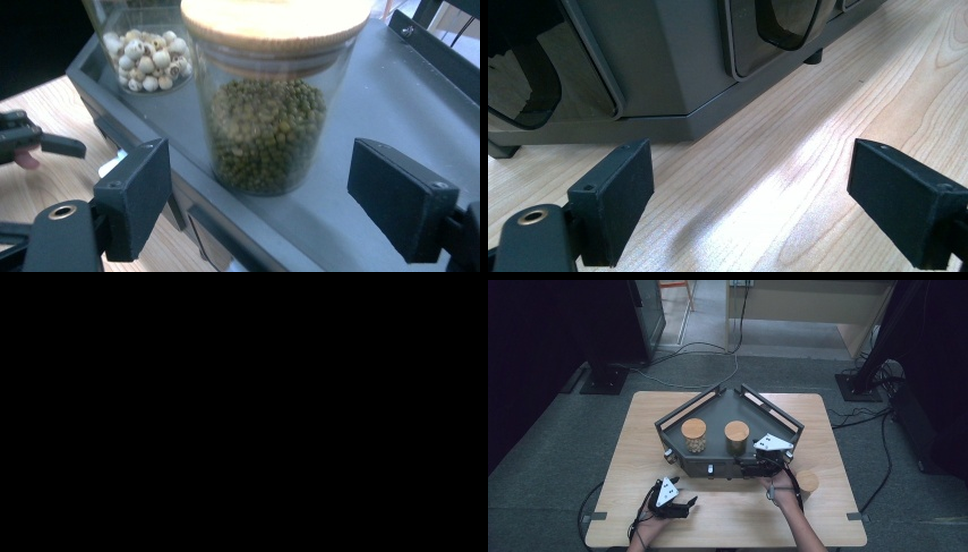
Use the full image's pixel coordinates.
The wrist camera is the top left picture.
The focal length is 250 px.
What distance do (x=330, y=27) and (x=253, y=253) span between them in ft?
0.318

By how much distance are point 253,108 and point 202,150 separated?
74 millimetres

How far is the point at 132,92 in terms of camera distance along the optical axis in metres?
0.200

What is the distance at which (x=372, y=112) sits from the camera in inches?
7.30

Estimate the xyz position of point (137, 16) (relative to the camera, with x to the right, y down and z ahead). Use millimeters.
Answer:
(-67, -78, 159)

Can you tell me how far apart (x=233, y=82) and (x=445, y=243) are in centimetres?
7.7

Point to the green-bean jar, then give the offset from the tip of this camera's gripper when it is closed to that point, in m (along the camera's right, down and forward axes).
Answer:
(265, 108), offset (0.001, -0.017, -0.016)

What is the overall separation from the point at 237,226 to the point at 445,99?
0.203 meters

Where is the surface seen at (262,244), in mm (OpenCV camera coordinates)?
(9, 45, 101)

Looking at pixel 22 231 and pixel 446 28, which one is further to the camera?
pixel 446 28

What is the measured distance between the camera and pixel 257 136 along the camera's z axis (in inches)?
4.19

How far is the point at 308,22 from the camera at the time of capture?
0.078m

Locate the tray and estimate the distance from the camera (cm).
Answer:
(362, 102), 19.3 cm

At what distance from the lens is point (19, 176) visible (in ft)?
0.972

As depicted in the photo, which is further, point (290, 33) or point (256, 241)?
point (256, 241)

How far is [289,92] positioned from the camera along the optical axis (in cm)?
9.2

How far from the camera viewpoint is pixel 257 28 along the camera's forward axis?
0.075 meters

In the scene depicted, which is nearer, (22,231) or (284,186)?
(284,186)

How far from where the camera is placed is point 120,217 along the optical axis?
65 mm
